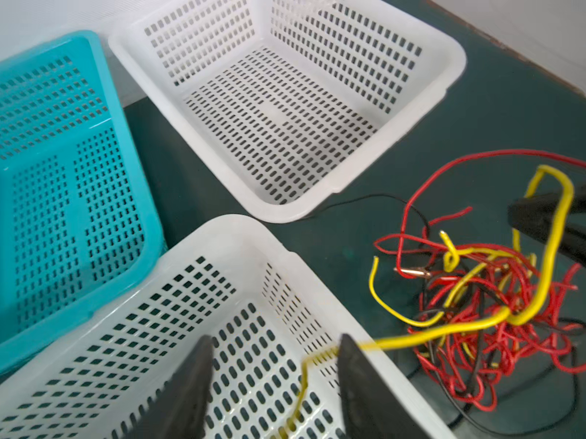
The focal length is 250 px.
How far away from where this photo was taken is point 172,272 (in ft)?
0.59

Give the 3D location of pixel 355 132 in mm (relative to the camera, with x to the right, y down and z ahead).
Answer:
(82, -112, 339)

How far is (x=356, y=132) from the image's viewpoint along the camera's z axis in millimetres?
338

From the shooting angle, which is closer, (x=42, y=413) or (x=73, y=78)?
(x=42, y=413)

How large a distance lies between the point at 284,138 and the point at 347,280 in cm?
19.4

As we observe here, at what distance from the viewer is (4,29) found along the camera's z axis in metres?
0.26

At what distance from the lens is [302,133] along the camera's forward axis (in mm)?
341

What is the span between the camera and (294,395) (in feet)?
0.76

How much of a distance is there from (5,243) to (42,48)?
241 mm

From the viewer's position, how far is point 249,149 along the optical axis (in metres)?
0.33

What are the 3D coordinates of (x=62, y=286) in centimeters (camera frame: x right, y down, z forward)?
(-27.1, 7.3, 26.9)

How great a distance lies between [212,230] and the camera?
0.19 metres

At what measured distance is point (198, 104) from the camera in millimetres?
369

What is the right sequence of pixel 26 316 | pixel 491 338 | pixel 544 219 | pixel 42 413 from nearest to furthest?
1. pixel 544 219
2. pixel 42 413
3. pixel 491 338
4. pixel 26 316

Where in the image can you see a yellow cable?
[421,338]

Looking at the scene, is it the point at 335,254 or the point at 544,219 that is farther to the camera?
the point at 335,254

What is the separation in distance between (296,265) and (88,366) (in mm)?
172

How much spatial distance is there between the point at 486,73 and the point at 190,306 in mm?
490
